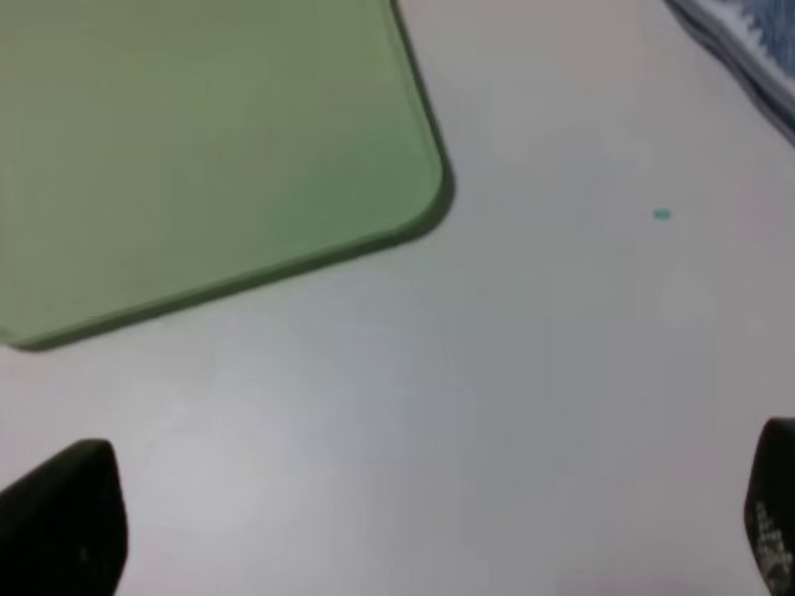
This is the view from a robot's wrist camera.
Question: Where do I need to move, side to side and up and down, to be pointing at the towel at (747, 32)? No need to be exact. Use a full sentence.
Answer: Lining up the fingers on the towel at (747, 32) means moving them 0.17 metres right and 0.05 metres up.

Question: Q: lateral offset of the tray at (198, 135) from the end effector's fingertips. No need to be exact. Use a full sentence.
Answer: The sideways correction needed to align the end effector with the tray at (198, 135) is 0.11 metres left.

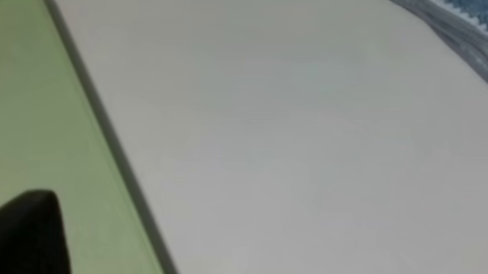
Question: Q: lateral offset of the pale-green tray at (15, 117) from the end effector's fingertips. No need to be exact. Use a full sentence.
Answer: The sideways correction needed to align the end effector with the pale-green tray at (15, 117) is 0.23 metres left.

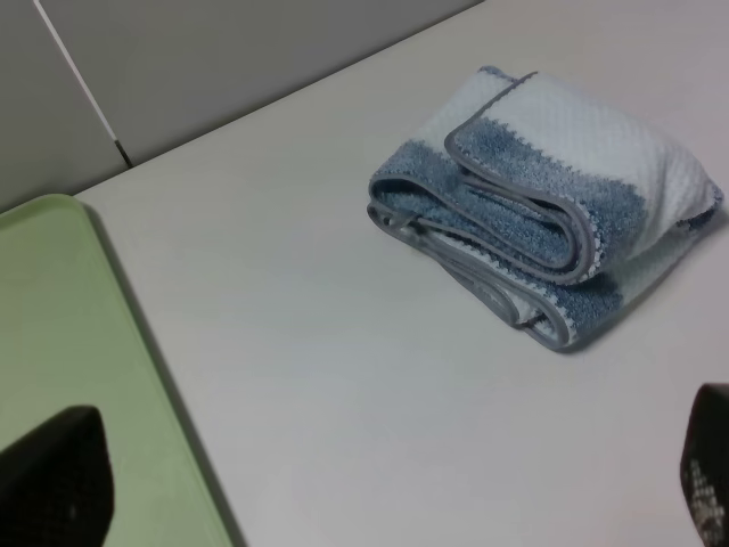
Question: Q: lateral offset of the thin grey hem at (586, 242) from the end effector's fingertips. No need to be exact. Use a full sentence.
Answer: The sideways correction needed to align the end effector with the thin grey hem at (586, 242) is 0.13 metres right.

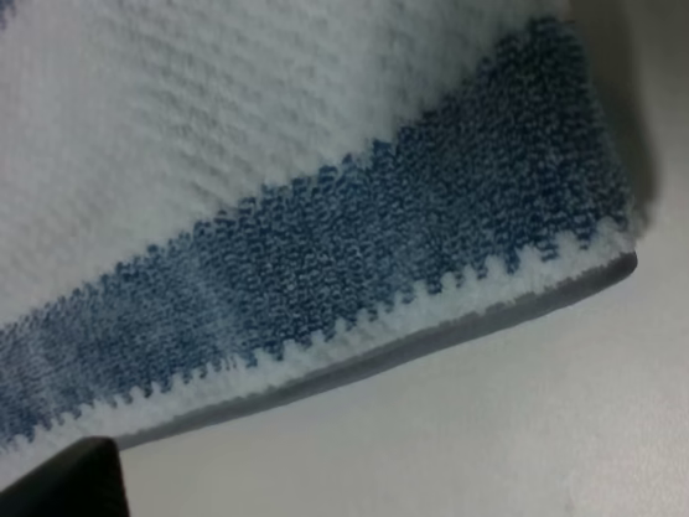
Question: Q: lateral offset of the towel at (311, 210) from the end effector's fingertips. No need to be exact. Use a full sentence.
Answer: The sideways correction needed to align the end effector with the towel at (311, 210) is 0.03 metres left.

